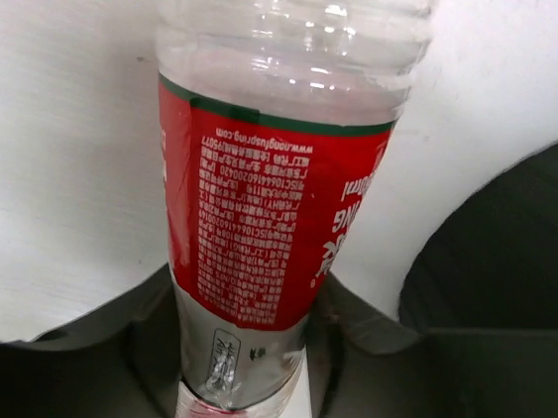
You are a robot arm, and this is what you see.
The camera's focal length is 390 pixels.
Taking the red label at (269, 217) as the reference, the point at (143, 112) is farther away by 5.1 centimetres.
The range from the camera to the point at (427, 60) is 14.1 centimetres.
Out of the point at (28, 128) and the point at (196, 250), the one further from the camera is the point at (28, 128).
The point at (176, 111) sits 7.6 centimetres from the camera.
The 3D distance between the red label at (269, 217) and the point at (176, 111) comes to 2.8 centimetres.
The point at (311, 213) sits 8.3 centimetres from the camera.
Between the point at (143, 112) and the point at (196, 250), the distance is 6.6 centimetres.
